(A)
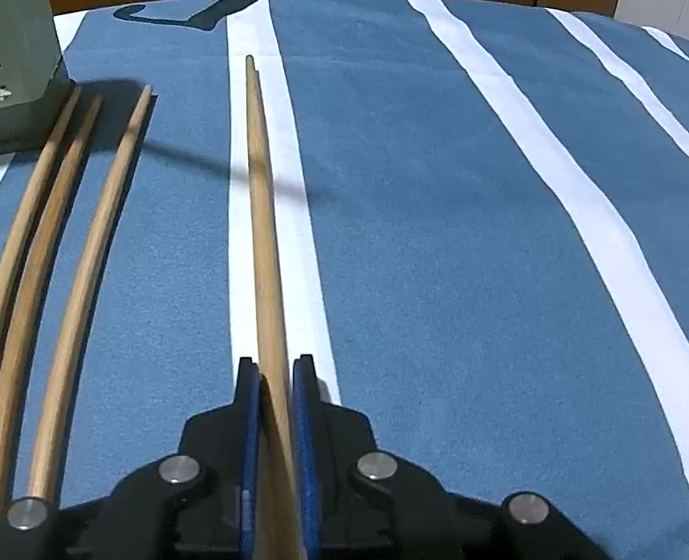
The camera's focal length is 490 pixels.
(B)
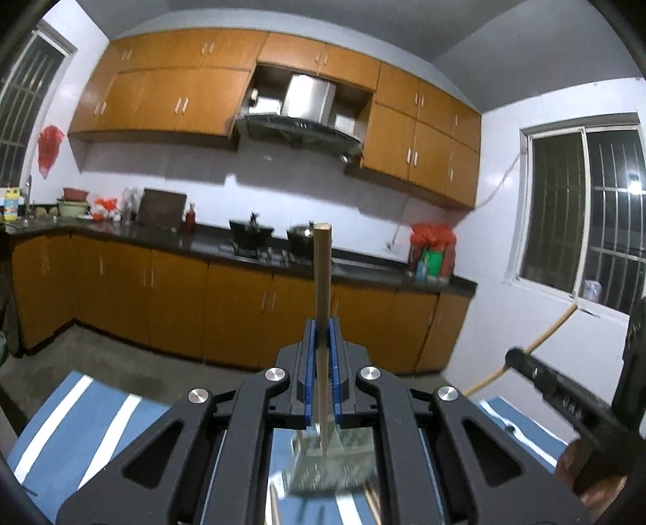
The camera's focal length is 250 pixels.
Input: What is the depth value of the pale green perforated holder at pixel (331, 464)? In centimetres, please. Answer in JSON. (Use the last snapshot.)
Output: {"estimate_cm": 25.0}
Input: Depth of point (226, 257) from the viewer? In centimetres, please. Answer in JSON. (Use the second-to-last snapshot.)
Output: {"estimate_cm": 16.1}
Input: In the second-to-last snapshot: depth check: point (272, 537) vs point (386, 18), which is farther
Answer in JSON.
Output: {"estimate": "point (386, 18)"}
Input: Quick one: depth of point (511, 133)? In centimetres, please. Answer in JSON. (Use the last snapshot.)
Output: {"estimate_cm": 142.8}
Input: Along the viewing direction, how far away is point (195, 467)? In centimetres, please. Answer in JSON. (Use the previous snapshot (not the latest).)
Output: {"estimate_cm": 7.7}
